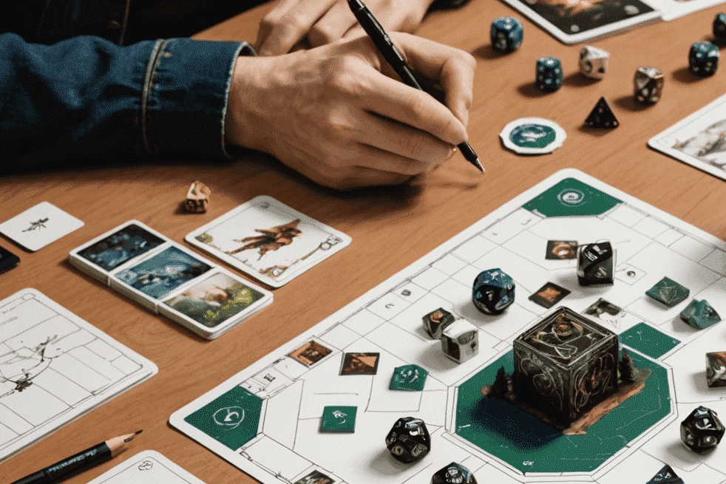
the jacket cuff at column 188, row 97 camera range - 86.3 cm
